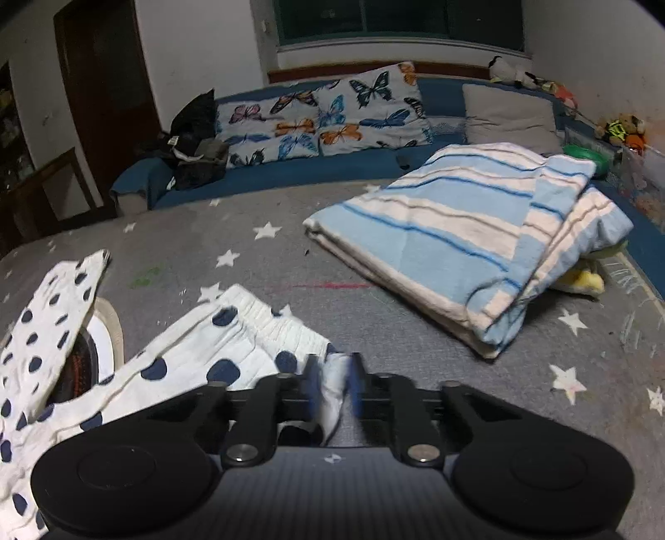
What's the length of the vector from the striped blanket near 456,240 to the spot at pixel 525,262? 5.1 cm
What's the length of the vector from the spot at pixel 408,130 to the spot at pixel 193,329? 156.7 cm
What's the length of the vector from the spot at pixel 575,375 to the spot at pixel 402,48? 237.4 cm
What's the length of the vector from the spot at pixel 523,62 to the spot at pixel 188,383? 292.5 cm
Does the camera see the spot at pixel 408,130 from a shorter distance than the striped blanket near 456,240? no
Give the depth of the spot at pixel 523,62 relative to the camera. 164.5 cm
